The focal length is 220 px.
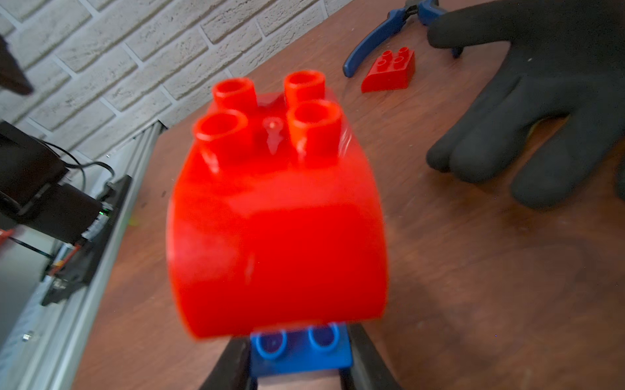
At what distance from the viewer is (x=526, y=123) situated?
0.124 m

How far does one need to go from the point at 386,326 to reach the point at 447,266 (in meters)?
0.042

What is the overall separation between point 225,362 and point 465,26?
21.9 centimetres

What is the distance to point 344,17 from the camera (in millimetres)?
402

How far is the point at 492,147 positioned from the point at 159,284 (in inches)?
10.53

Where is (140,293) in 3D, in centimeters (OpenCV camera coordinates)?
(-16.3, 8.7, 20.3)

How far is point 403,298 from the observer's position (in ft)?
0.386

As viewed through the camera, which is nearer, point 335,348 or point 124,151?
point 335,348

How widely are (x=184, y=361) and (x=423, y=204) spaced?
184 millimetres

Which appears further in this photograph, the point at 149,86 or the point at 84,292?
the point at 149,86

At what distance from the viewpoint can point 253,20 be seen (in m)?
0.480

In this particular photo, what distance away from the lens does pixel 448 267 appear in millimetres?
117

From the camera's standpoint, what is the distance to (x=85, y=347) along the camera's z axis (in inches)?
7.59

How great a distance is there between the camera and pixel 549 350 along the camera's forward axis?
90 mm

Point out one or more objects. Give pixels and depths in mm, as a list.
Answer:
- loose red brick (390, 70): 213 mm
- blue brick (300, 352): 71 mm

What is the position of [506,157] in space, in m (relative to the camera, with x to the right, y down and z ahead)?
(0.100, -0.018, 0.119)

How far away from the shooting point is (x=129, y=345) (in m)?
0.173

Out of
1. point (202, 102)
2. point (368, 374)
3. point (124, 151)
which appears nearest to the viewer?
point (368, 374)
